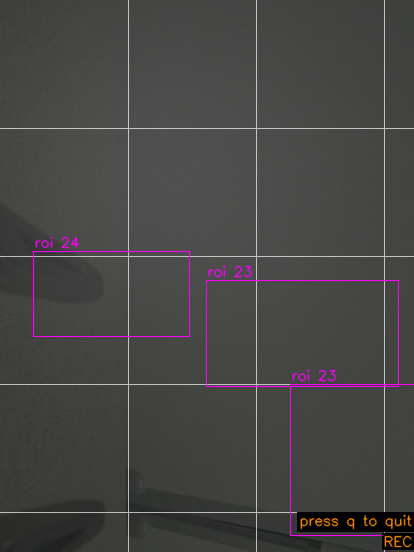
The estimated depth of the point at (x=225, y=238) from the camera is 26.3 inches.
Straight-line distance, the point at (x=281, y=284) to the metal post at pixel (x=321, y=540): 13.0 inches.
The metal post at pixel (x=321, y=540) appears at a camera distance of 24.0 inches.
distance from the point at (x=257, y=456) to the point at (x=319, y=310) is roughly 7.8 inches
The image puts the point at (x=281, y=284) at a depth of 25.3 inches.
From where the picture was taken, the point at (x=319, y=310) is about 24.6 inches away.
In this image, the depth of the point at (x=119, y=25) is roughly 28.6 inches.
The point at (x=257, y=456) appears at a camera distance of 25.1 inches.
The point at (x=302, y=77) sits 25.4 inches from the camera.
